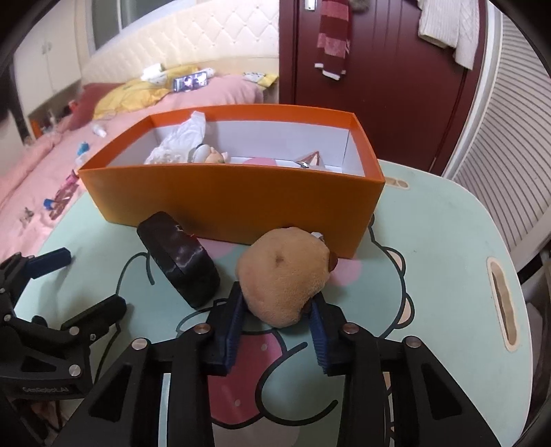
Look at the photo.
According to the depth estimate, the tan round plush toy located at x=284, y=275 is 98 mm from the camera.
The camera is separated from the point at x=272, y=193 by 113 mm.
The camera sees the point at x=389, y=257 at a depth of 147 mm.
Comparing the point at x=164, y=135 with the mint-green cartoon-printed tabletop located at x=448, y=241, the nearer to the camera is the mint-green cartoon-printed tabletop located at x=448, y=241.
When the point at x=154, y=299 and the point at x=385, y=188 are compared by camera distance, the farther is the point at x=385, y=188.
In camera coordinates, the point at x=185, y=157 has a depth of 204 mm.
